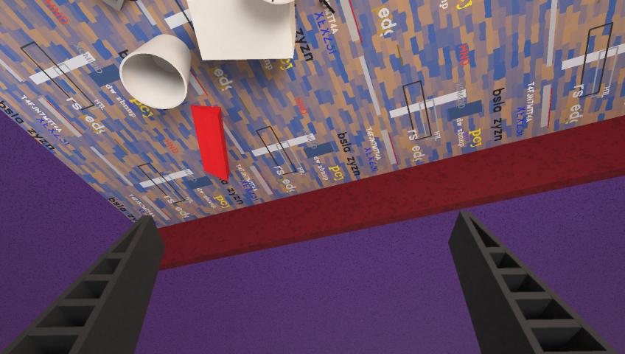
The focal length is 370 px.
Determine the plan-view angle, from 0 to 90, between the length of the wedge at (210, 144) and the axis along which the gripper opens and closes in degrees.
86
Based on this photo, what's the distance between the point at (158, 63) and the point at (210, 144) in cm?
16.4
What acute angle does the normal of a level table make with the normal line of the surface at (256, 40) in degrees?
0
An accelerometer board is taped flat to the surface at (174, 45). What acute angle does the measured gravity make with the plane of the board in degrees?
10
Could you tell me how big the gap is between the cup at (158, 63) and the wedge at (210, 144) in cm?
6.0
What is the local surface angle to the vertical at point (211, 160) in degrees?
64
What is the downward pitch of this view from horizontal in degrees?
44
